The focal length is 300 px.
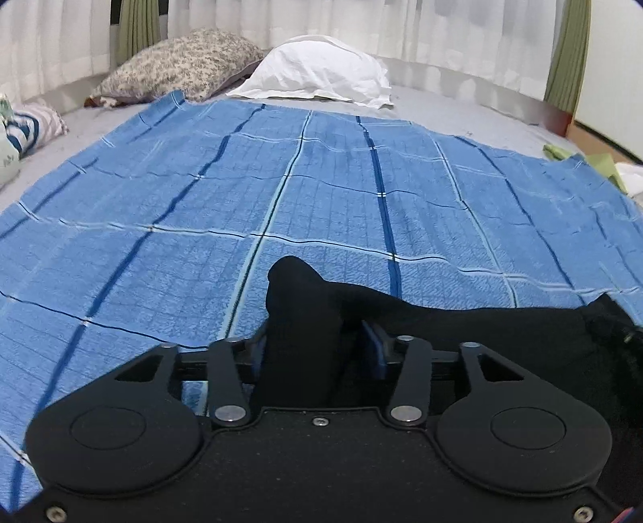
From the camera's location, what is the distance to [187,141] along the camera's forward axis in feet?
1.271

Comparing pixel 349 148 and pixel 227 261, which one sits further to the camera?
pixel 349 148

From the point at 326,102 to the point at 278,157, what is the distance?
0.468 meters

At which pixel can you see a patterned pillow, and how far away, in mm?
(181, 60), 707 mm

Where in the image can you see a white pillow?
[322,68]

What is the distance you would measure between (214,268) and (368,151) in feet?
0.905

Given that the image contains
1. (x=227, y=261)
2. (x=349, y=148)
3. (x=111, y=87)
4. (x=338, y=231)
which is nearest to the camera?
(x=227, y=261)

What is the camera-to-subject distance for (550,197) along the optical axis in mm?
378

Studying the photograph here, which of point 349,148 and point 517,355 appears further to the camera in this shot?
point 349,148

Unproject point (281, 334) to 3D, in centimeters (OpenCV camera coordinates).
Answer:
(-1.9, 3.9, 14.1)

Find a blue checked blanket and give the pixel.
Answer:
(322, 201)

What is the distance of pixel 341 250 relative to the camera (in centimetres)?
23.3

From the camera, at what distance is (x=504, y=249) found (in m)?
0.254

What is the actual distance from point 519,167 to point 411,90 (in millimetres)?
934

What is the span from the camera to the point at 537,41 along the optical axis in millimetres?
924

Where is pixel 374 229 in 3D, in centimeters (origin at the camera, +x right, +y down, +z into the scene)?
(4.7, -2.1, 26.0)

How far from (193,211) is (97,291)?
0.118 meters

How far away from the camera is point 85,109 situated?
2.702 ft

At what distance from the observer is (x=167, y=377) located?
2.79 inches

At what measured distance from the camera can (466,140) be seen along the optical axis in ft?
1.663
